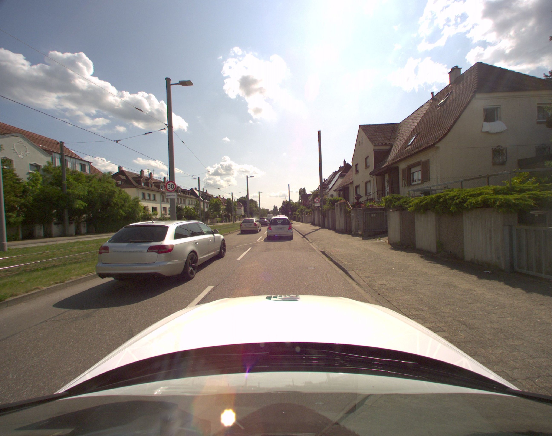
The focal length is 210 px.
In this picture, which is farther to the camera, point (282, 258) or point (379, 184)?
point (379, 184)

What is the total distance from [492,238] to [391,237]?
176 inches

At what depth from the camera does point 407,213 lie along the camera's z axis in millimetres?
8160

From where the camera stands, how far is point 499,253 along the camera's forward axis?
15.3ft

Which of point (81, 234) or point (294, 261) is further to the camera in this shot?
point (81, 234)

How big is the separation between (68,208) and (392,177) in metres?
34.2

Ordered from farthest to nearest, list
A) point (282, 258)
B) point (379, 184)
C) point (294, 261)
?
point (379, 184) > point (282, 258) > point (294, 261)

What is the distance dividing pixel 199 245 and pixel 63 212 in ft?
102

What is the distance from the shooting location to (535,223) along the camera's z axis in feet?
15.0

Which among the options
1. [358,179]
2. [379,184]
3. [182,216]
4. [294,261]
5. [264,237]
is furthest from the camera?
[182,216]

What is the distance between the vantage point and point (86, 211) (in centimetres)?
2547

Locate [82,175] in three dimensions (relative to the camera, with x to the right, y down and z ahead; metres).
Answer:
(-24.67, -5.06, 25.80)

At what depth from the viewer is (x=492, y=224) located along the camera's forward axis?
479 cm

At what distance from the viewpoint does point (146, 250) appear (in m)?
4.03

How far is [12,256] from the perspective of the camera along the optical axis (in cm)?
968

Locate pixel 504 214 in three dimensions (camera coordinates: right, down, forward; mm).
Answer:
(4990, -59, 4589)

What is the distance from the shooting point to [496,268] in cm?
472

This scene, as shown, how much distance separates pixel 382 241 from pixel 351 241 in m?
1.45

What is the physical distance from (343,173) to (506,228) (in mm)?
37759

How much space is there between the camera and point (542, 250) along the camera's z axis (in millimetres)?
4534

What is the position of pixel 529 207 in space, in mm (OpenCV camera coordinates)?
(5277, -198, 4369)

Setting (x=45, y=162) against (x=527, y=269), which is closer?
(x=527, y=269)

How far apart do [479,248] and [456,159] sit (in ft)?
31.3
